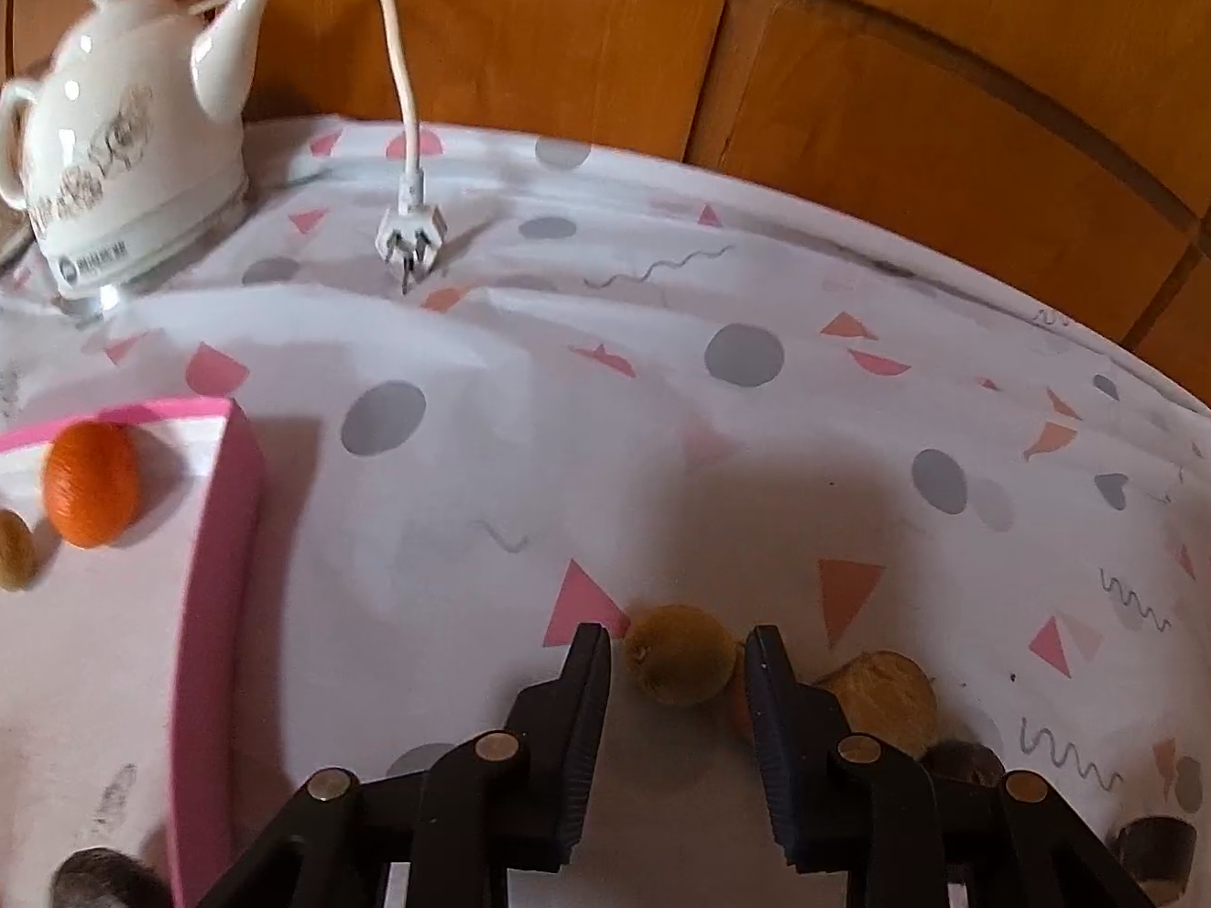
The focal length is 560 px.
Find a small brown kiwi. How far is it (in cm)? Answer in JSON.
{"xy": [679, 660], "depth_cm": 13.1}
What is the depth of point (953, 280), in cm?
31.8
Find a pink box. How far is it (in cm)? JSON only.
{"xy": [217, 585], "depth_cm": 10.4}
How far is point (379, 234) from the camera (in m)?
0.207
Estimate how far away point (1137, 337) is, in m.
0.342
